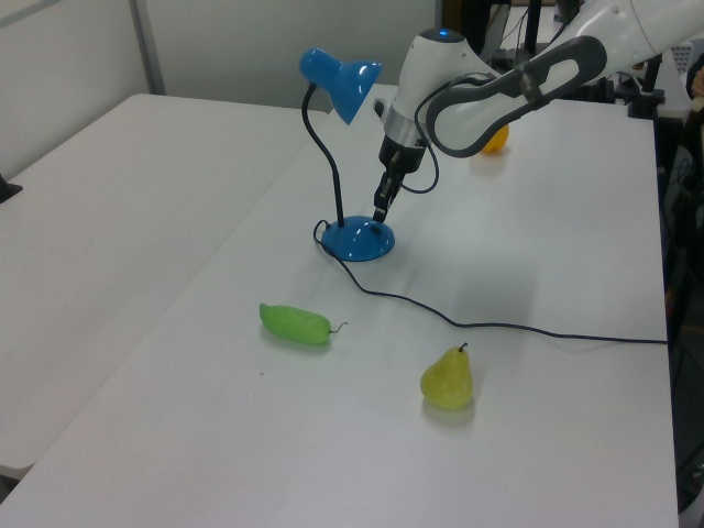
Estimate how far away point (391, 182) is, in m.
1.142
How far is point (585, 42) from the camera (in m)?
0.864
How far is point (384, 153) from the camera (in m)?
1.128
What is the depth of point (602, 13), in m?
0.871
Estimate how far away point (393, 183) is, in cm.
113.9
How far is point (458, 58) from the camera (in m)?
1.005
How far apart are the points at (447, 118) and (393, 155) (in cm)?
18.3
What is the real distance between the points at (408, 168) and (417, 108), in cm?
11.4
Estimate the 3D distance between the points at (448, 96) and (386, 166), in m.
0.212
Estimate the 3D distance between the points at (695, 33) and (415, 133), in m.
0.411
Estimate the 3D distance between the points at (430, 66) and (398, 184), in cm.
22.4
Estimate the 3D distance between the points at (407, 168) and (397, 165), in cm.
1.8
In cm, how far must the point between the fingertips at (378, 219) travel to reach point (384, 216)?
2.0
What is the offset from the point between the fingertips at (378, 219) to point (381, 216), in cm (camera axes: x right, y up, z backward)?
0.3, 0.4, 2.3
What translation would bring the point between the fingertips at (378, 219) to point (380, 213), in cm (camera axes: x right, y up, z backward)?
0.1, 0.8, 2.5
